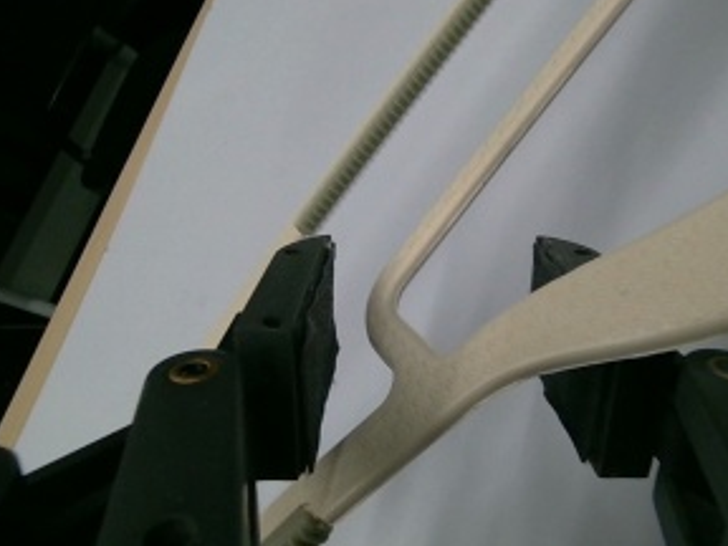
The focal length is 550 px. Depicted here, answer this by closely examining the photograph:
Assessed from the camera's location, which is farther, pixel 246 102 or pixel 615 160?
pixel 246 102

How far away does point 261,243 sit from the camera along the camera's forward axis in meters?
0.259

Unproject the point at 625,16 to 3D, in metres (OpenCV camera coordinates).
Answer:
(0.088, -0.086, 0.178)

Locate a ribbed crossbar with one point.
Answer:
(400, 107)

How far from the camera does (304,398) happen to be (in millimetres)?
84

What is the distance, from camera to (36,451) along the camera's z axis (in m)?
0.320

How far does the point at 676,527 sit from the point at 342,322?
0.143 meters

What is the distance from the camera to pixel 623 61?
171 mm

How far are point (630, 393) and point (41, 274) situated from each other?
168.9 cm

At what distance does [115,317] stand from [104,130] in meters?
1.037

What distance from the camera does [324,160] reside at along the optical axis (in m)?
0.254

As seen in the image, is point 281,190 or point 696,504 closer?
point 696,504

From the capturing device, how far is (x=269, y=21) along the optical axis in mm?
362

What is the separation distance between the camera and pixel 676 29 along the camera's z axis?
164 mm

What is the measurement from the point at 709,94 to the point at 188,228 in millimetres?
257

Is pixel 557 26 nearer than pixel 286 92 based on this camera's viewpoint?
Yes

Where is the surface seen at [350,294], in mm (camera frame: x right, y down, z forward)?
(-5, 8, 206)

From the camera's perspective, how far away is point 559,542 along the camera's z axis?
0.125m
